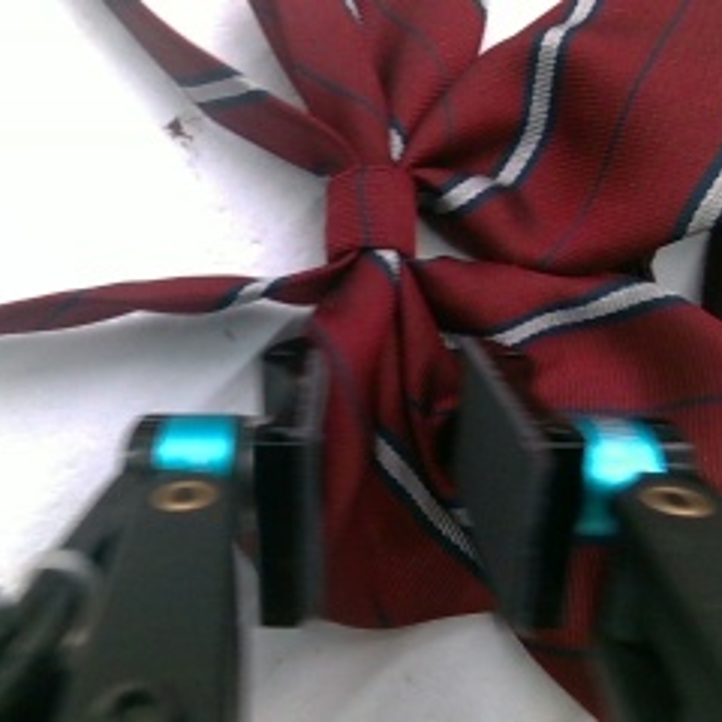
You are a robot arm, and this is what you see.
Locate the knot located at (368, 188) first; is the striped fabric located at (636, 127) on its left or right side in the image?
Right
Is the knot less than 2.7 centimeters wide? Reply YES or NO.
YES
